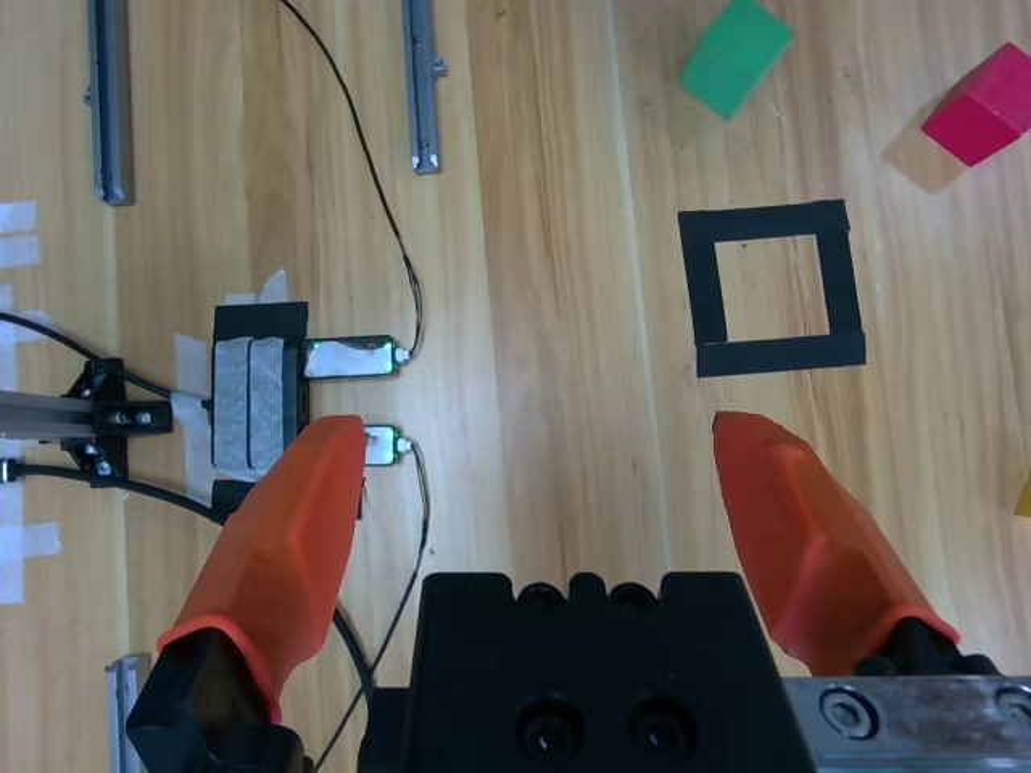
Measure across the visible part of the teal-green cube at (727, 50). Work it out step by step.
True size ≈ 4.2 cm
Edge pixels: (704, 31), (763, 78)
Size in the image = √((763 - 704)² + (78 - 31)²) = 75 px
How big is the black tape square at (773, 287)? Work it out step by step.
True size ≈ 10.1 cm
Edge pixels: (689, 295), (854, 281)
Size in the image = √((854 - 689)² + (295 - 281)²) = 166 px
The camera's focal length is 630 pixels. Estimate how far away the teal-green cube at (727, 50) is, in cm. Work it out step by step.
Depth = focal length · true size / size in the image = 630 · 4.2 / 75 = 35.3 cm
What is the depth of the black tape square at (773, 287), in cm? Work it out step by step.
Depth = focal length · true size / size in the image = 630 · 10.1 / 166 = 38.3 cm
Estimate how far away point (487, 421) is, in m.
0.373
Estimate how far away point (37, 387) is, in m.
0.375
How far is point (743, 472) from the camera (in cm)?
13.2
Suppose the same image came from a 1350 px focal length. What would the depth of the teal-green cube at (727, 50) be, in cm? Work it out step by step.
Depth = focal length · true size / size in the image = 1350 · 4.2 / 75 = 75.6 cm
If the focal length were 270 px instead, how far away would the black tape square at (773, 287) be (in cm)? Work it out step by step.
Depth = focal length · true size / size in the image = 270 · 10.1 / 166 = 16.4 cm
